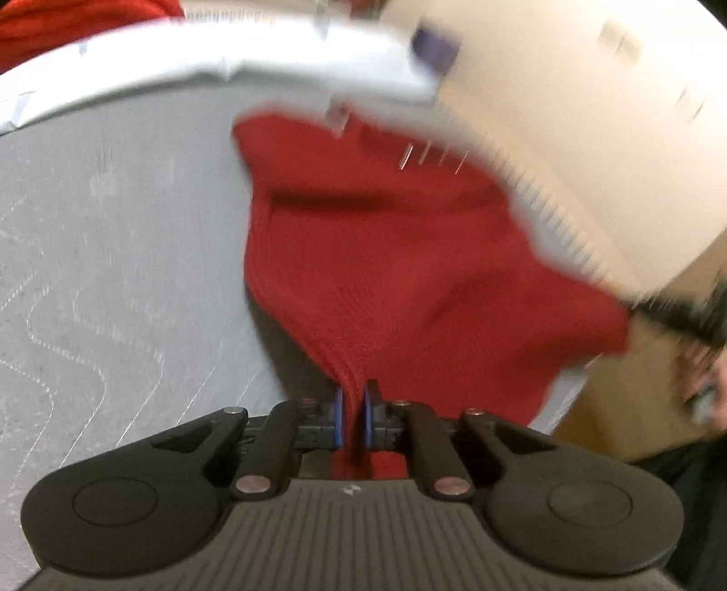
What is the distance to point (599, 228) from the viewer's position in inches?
41.77

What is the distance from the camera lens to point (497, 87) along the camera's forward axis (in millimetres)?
1199

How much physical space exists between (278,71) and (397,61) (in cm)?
44.8

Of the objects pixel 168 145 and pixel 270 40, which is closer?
pixel 168 145

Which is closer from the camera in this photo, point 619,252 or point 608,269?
point 608,269

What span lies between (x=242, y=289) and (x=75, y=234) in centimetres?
24.2

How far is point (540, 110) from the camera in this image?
3.576 ft

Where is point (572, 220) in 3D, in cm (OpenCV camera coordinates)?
(62.6, -24.4, 82.4)

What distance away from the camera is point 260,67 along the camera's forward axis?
641 mm

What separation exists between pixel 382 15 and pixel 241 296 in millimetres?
1627

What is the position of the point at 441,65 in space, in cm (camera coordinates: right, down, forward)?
(38.6, -109.4, 123.7)

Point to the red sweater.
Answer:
(409, 272)

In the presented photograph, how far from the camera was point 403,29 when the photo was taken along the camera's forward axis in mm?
1254

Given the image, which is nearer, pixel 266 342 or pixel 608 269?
pixel 266 342

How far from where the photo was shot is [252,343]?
33.2 cm

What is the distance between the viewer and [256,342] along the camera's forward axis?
33.6cm

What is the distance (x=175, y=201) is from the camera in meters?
0.395

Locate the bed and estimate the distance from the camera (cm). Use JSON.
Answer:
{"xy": [113, 227], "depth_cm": 33.7}

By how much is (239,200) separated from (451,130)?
2.526 ft
